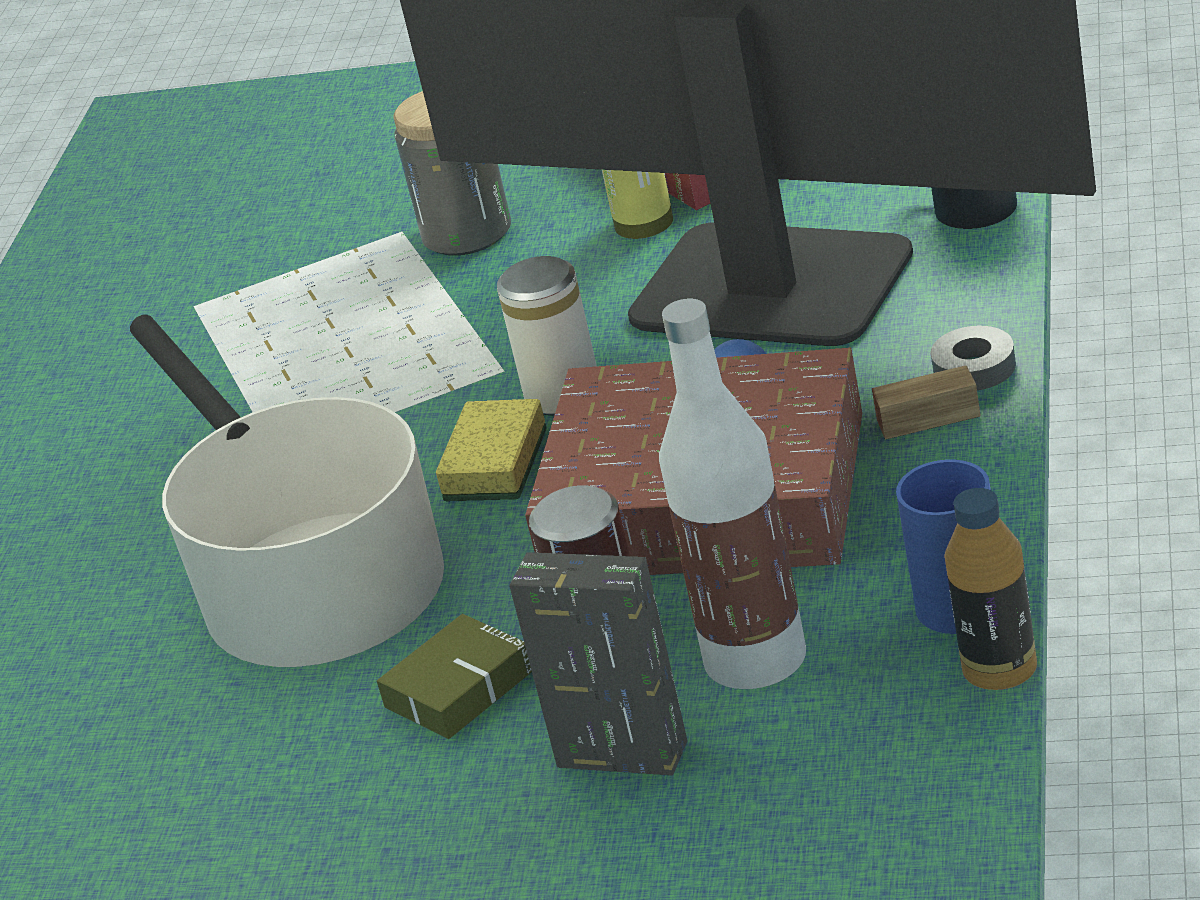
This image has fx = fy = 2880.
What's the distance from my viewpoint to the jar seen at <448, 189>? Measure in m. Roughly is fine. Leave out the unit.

2.6

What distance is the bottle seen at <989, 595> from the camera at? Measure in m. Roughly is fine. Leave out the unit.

2.0

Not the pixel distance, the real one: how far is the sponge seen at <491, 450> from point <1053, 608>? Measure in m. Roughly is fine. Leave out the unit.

1.4

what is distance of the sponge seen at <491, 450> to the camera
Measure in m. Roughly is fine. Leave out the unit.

2.3

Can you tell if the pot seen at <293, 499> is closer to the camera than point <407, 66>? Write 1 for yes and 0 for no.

1

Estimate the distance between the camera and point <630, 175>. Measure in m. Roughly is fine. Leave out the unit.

2.6

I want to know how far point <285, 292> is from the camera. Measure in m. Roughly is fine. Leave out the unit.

2.7

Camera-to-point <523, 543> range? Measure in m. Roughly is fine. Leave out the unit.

2.3

